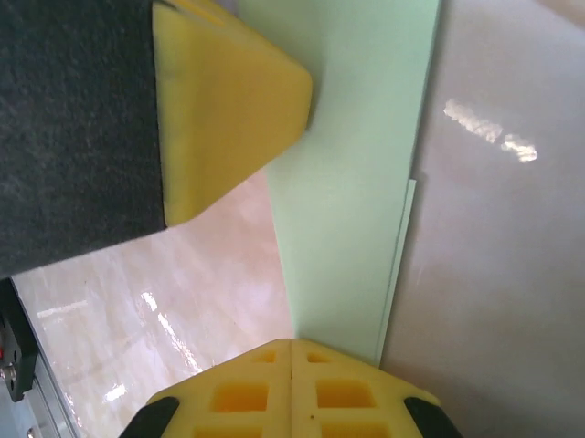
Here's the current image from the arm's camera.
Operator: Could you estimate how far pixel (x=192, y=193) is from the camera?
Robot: 0.057m.
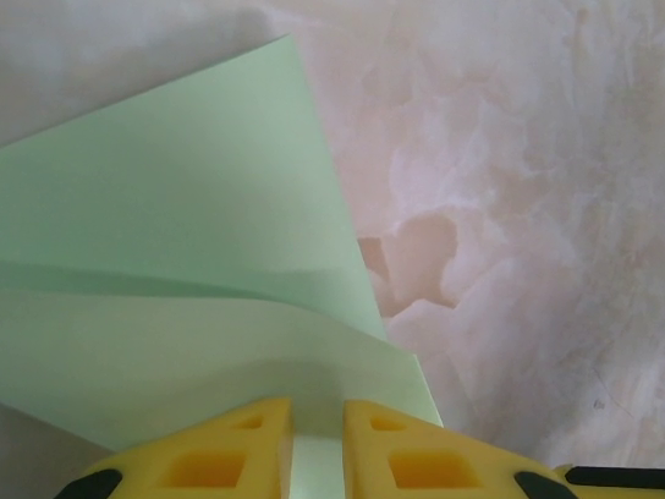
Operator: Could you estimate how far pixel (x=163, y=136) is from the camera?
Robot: 0.080m.
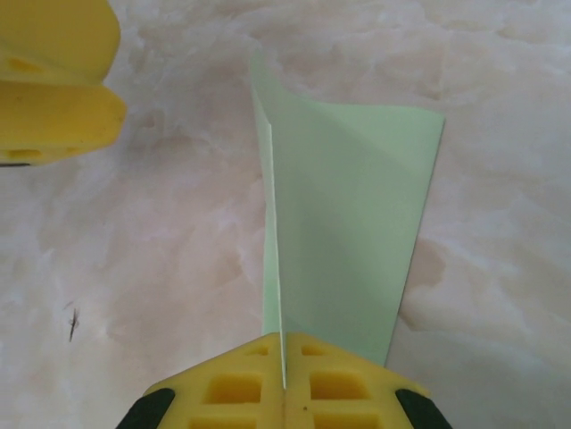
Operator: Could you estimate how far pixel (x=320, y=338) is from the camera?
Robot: 0.115m.
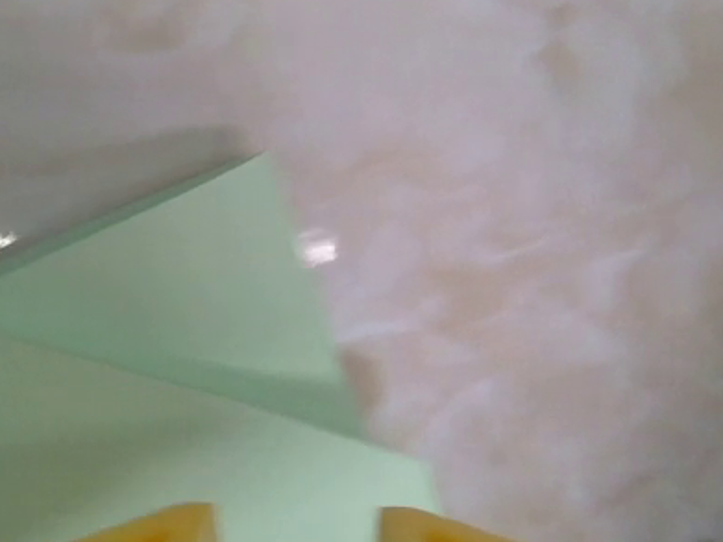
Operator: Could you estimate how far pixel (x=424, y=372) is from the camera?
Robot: 0.159m.
